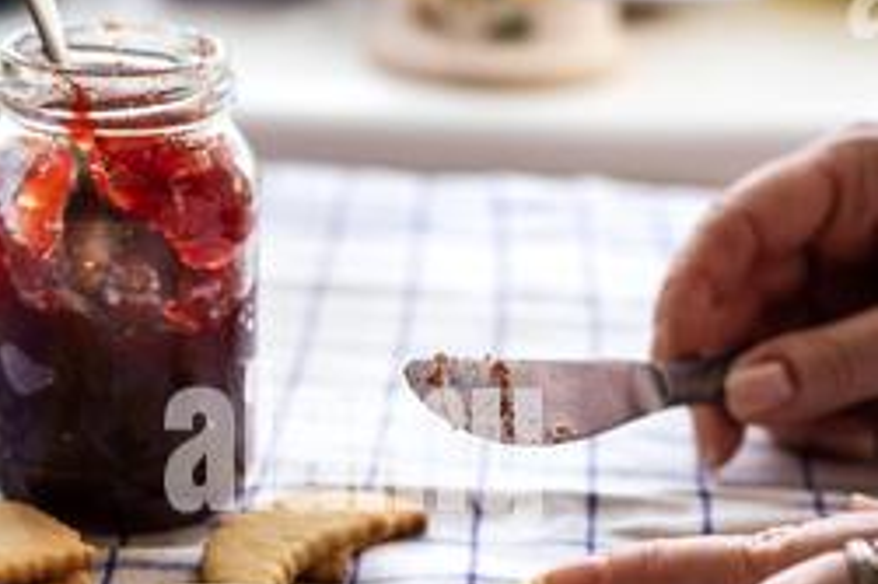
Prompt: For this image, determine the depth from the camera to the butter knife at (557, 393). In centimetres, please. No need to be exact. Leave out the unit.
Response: 80

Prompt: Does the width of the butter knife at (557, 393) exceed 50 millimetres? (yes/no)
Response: no

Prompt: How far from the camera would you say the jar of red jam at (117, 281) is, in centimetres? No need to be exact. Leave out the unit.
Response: 75

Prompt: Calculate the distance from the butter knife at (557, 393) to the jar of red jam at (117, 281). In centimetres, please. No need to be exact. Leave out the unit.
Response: 12

